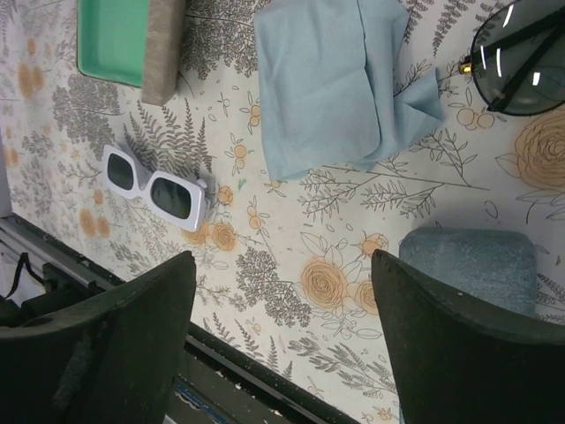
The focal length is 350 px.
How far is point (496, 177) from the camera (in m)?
0.192
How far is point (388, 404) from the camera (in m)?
0.262
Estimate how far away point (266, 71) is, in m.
0.242
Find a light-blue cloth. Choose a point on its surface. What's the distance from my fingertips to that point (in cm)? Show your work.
Where the fingertips would meet: at (281, 260), depth ≈ 14.9 cm
Light-blue cloth: at (327, 52), depth ≈ 22.8 cm
Forward = object depth − fingertip depth = 22.8 − 14.9 = 7.9 cm
Right of the fingertips ≈ 2.9 cm
Down from the fingertips ≈ -12.8 cm
Distance = √(forward² + right² + down²) = √(7.9² + 2.9² + (-12.8)²) = 15.3 cm
